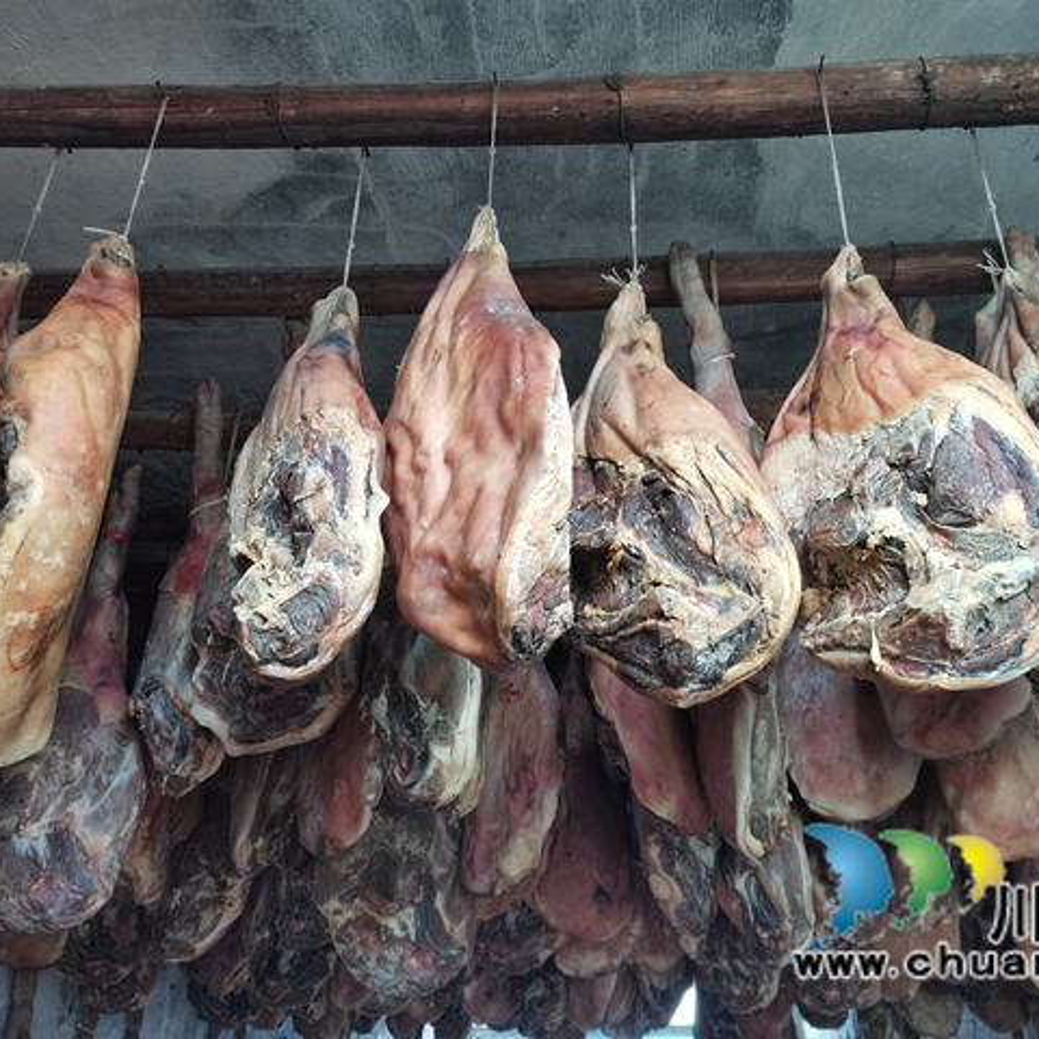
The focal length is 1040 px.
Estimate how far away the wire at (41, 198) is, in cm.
145.6
